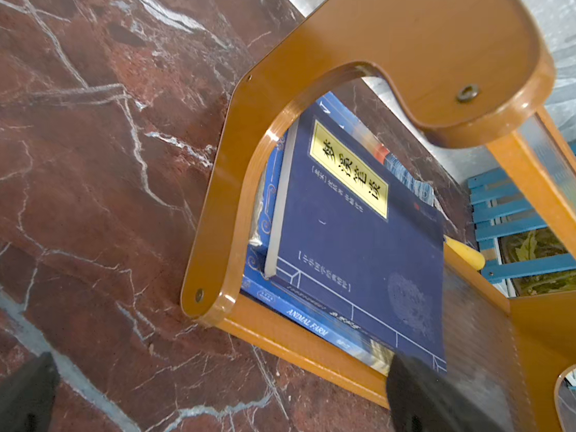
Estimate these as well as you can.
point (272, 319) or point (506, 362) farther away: Point (506, 362)
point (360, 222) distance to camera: 26.8 centimeters
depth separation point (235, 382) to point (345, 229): 4.4 centimeters
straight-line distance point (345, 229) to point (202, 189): 10.1 centimeters
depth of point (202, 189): 22.8 centimeters
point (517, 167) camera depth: 13.2 centimeters
